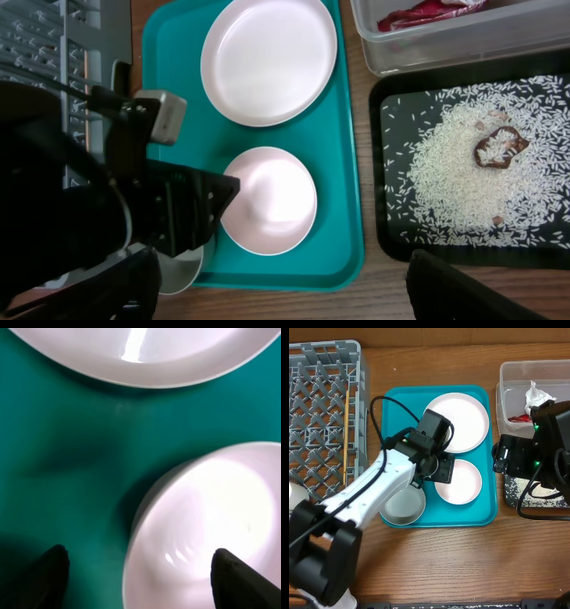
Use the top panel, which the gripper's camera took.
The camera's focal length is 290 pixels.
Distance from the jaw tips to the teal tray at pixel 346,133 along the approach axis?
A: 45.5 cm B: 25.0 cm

B

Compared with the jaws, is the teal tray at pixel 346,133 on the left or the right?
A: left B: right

B

